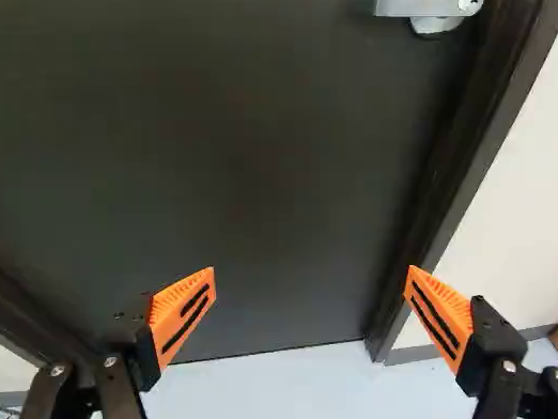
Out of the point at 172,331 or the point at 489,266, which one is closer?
the point at 172,331

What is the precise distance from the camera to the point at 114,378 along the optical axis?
102mm

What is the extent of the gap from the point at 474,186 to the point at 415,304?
1.106ft

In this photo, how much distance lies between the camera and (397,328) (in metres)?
0.690

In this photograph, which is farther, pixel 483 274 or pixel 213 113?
pixel 483 274

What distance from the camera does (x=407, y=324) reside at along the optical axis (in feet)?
2.248

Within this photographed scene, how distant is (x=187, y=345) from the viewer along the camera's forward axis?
85.6 centimetres

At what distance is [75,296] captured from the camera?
2.160 feet

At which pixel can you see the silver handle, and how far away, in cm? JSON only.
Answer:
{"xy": [413, 2], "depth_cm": 26.2}

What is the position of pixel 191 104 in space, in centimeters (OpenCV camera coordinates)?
(-12.7, -15.5, 39.4)

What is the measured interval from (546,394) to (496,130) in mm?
368

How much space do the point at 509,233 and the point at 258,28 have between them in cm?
60.7

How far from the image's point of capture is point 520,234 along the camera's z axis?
49.5cm

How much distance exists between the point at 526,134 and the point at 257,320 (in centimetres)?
76.4

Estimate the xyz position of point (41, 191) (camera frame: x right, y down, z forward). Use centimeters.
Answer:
(-42.0, -3.1, 48.9)

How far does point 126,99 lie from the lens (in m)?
0.392

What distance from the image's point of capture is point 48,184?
1.580 feet

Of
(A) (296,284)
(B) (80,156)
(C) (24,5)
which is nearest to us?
(C) (24,5)
